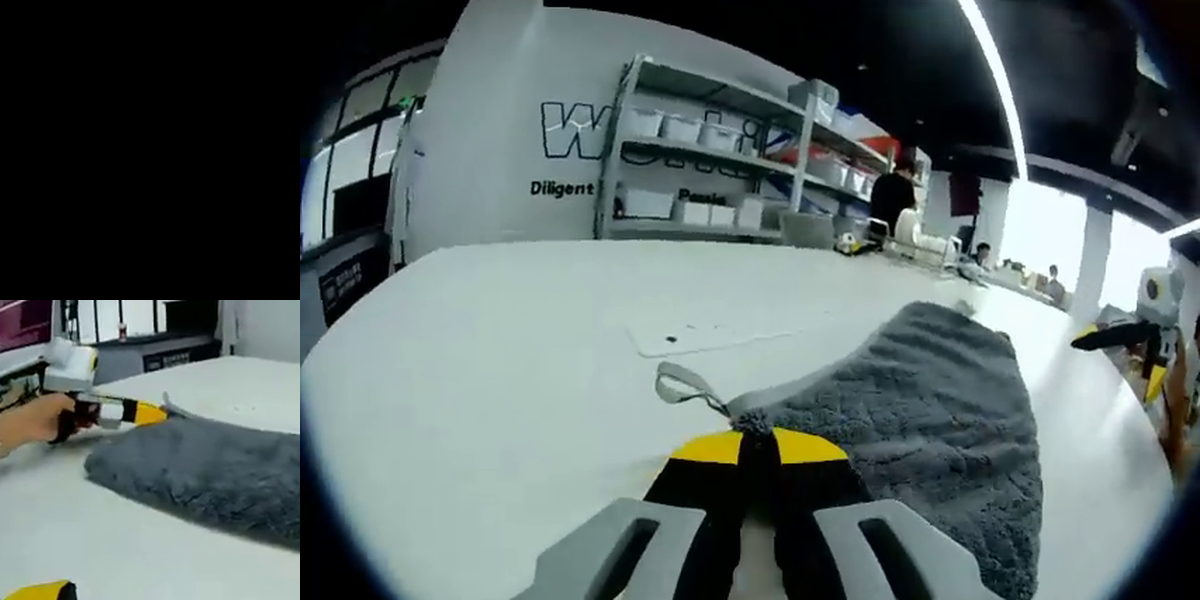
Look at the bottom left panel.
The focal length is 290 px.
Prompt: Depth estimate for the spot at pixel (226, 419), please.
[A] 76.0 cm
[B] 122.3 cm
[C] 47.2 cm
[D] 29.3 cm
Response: [C] 47.2 cm

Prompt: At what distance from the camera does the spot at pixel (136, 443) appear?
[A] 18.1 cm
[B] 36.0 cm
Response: [B] 36.0 cm

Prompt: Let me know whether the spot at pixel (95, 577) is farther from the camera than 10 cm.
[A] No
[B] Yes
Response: [B] Yes

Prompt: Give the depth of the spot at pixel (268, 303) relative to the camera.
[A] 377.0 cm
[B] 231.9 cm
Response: [B] 231.9 cm

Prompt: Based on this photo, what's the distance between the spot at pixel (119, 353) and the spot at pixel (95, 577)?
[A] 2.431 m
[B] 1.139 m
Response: [A] 2.431 m

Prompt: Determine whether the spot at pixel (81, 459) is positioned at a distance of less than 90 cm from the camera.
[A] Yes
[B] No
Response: [A] Yes

